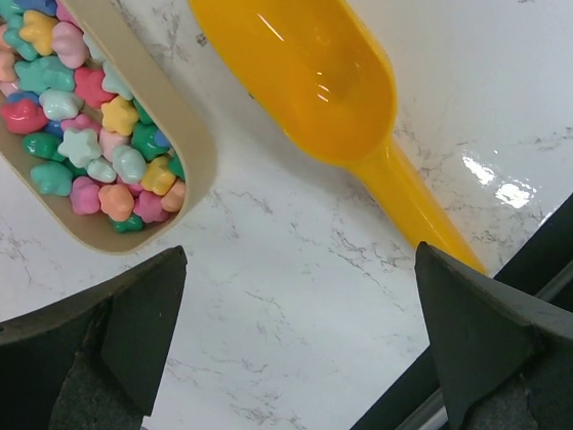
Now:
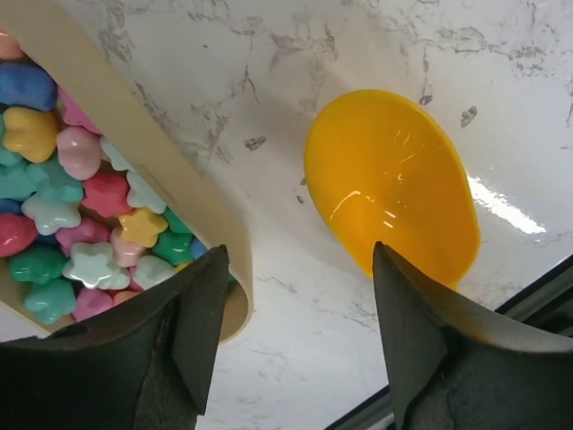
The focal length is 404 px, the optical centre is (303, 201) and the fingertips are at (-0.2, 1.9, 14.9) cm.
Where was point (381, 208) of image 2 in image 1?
[315, 85]
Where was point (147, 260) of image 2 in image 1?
[126, 151]
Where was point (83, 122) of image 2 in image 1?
[69, 17]
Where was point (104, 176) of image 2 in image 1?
[88, 68]
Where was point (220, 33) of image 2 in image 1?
out of view
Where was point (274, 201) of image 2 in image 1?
[229, 98]
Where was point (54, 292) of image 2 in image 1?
[52, 168]
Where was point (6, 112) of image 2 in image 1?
[24, 14]
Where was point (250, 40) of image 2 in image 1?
out of view
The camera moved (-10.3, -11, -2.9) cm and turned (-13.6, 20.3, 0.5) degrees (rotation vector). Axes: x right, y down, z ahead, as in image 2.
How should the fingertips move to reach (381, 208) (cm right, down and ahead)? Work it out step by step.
Same point in image 1: (315, 85)
Lens distortion: small
Corrected for the turn = (315, 85) rotated by (13.6, -20.3, -0.5) degrees = (158, -40)
Shift in y = -40 - 208 = -248 px
Pixels from centre = -40 - 201 = -241 px
Depth = (focal length * move down - pixels from centre * move ahead) / shift = (404 * (-11) - (-241) * (-2.9)) / (-248) = (-4444 - 698.9) / (-248) = -5142.9 / (-248) = 20.7 cm
Right of the camera = (x - centre x) * depth / focal length = (381 - 303) * 20.7 / 404 = 4.0 cm
Down from the camera = (y - centre y) * depth / focal length = (208 - 201) * 20.7 / 404 = 0.4 cm
Offset = (right, down, depth) - fingertips = (4.0, 0.4, 20.7) - (-0.2, 1.9, 14.9) = (4.2, -1.5, 5.8) cm
Would the fingertips close on that exact spot? no
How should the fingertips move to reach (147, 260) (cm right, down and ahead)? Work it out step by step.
Same point in image 1: (126, 151)
Lens distortion: small
Corrected for the turn = (126, 151) rotated by (13.6, -20.3, -0.5) degrees = (-112, 20)
Shift in x = -112 - 147 = -259 px
Pixels from centre = -112 - 303 = -415 px
Depth = (focal length * move right - pixels from centre * move ahead) / shift = (404 * (-10.3) - (-415) * (-2.9)) / (-259) = (-4161.2 - 1203.5) / (-259) = -5364.7 / (-259) = 20.7 cm
Right of the camera = (x - centre x) * depth / focal length = (147 - 303) * 20.7 / 404 = -8.0 cm
Down from the camera = (y - centre y) * depth / focal length = (260 - 201) * 20.7 / 404 = 3.0 cm
Offset = (right, down, depth) - fingertips = (-8.0, 3.0, 20.7) - (-0.2, 1.9, 14.9) = (-7.8, 1.1, 5.8) cm
Would the fingertips close on that exact spot? no
